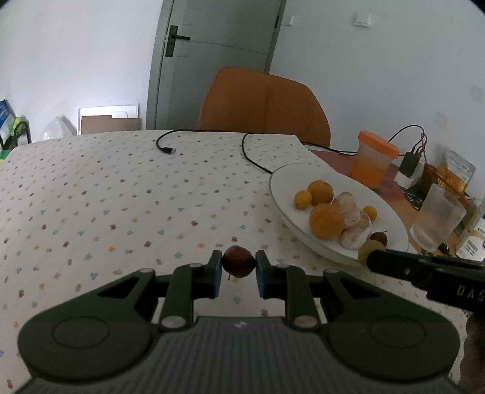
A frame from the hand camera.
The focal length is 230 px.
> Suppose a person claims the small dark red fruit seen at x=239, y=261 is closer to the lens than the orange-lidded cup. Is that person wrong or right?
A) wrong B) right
B
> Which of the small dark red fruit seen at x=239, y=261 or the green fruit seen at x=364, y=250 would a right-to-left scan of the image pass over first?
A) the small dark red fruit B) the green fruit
B
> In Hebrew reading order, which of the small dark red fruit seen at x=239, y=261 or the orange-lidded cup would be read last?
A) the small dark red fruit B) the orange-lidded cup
A
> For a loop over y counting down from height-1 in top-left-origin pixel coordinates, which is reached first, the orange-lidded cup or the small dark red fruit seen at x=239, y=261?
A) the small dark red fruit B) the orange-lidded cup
A
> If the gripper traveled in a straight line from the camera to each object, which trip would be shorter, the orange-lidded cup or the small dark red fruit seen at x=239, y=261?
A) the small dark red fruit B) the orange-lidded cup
A
